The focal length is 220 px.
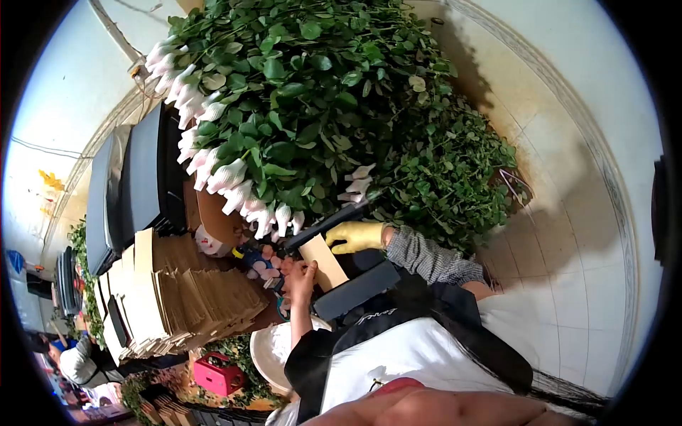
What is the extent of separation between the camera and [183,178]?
23.41 inches

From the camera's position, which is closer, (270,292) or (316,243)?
(316,243)

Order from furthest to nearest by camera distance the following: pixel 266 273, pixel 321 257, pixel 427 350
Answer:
pixel 266 273 → pixel 321 257 → pixel 427 350

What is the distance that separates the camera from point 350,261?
59.3cm

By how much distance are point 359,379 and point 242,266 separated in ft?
2.058

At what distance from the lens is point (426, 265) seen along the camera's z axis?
0.421 metres

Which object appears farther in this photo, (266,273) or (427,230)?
(266,273)

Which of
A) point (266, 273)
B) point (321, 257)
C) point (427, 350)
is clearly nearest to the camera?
point (427, 350)

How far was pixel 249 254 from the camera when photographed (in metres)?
0.733

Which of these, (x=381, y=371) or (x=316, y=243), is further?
(x=316, y=243)

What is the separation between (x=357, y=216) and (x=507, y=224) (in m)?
1.126

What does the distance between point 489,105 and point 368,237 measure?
93.5 cm

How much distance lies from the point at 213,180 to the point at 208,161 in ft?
0.173

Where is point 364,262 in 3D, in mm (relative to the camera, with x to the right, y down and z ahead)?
(73, 139, 575)

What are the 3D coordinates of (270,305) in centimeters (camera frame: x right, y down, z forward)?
(-22.9, 32.6, 68.3)

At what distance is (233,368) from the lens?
1.220 metres

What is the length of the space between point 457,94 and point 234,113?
3.510 feet

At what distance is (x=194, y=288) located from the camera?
0.421 meters

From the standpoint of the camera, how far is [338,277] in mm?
551

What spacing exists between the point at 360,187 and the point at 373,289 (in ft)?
1.029

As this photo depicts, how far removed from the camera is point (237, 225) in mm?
721

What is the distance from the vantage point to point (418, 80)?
430 mm

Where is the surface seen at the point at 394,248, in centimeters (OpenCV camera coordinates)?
(12.4, 8.0, 45.6)
